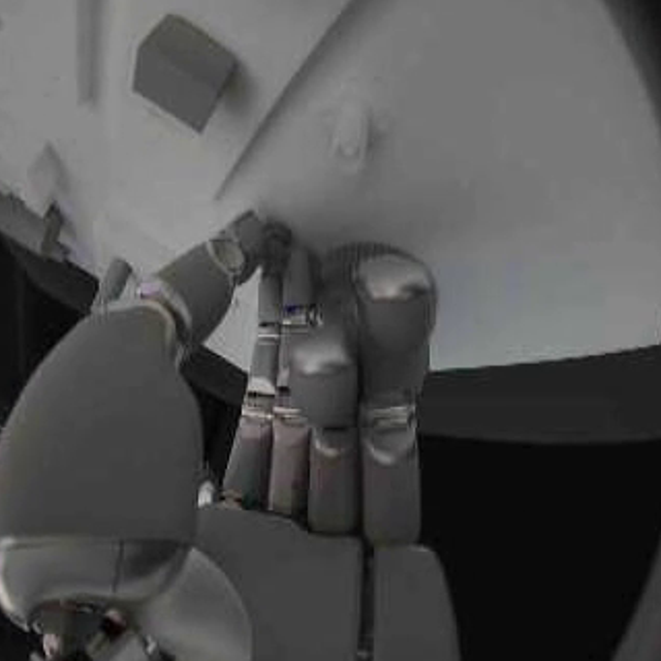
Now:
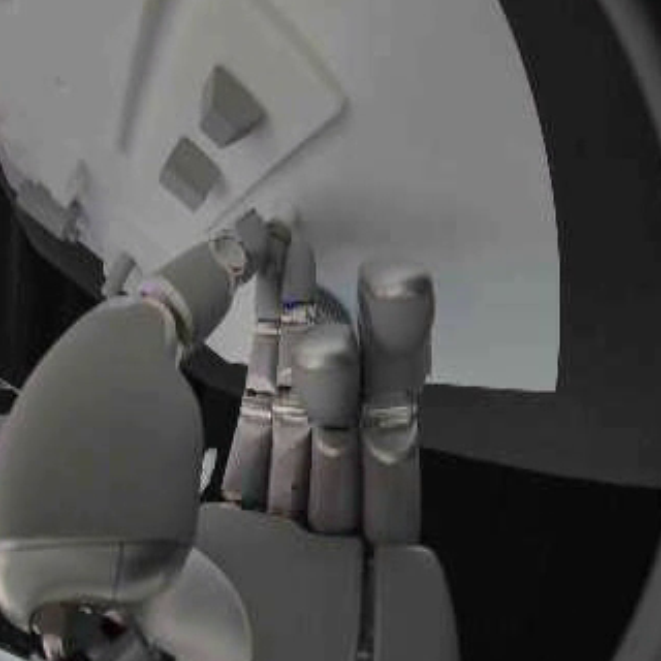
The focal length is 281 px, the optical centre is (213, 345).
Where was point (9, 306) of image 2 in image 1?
[18, 348]
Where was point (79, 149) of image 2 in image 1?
[44, 129]
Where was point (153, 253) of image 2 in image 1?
[150, 251]
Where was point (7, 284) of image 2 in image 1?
[14, 325]
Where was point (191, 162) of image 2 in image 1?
[186, 53]
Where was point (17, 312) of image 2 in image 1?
[27, 353]
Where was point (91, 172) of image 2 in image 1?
[64, 159]
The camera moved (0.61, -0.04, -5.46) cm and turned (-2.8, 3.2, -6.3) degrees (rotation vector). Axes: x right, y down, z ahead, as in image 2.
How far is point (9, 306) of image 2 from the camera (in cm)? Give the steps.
Match in image 1: (18, 348)
Lens distortion: too large to triangulate
Depth ~ 120.2 cm
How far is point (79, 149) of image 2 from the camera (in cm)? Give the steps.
Match in image 1: (44, 129)
Lens distortion: too large to triangulate
Depth ~ 16.3 cm
